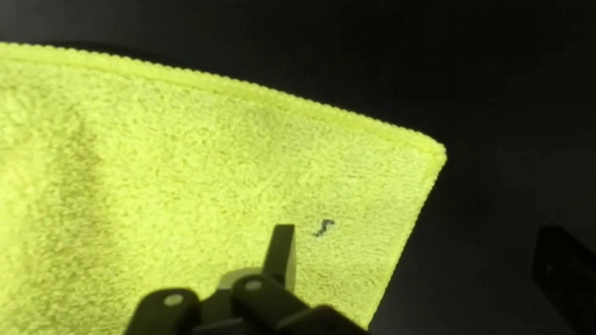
What distance is the cloth near column 183, row 170 from the camera at? 16.6 cm
Checking: how far is pixel column 488, row 248 from my camera right now? 18.3 cm
What distance separates pixel column 415, row 264 from the cloth near column 183, row 170? 10.1 cm
How far off is pixel column 36, row 261 from whoever took this picture? 16.6 cm
